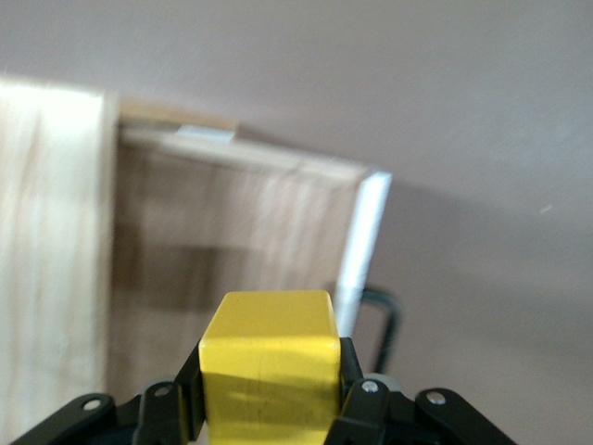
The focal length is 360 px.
Q1. Is the camera more than 20 cm away from the surface at (345, 127)?
A1. Yes

Q2. Locate a yellow block and estimate the distance from the camera (centimeters). If it isn't there, say 'can't see it'.
A2. (271, 366), 12.8 cm

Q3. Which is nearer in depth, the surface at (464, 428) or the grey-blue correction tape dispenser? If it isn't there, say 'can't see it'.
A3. can't see it

